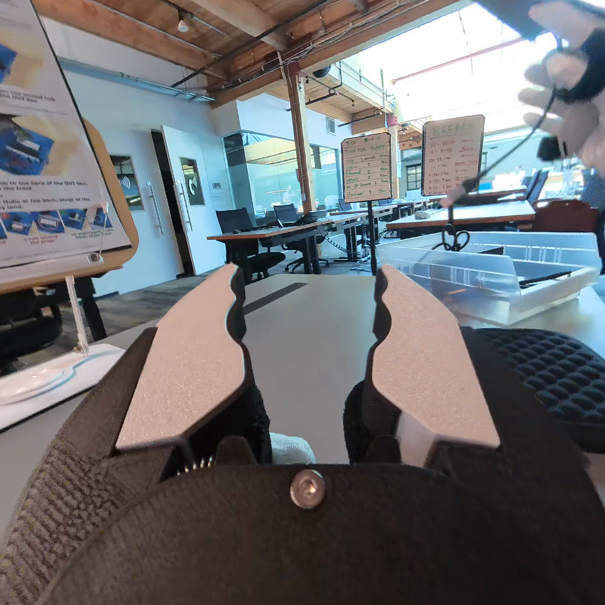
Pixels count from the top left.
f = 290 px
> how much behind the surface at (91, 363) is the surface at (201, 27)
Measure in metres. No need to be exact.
~3.4 m.
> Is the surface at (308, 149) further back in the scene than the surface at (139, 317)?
Yes.
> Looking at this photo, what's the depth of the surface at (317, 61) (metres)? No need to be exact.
~4.0 m.
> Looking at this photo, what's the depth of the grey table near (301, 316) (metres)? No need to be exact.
~0.5 m.
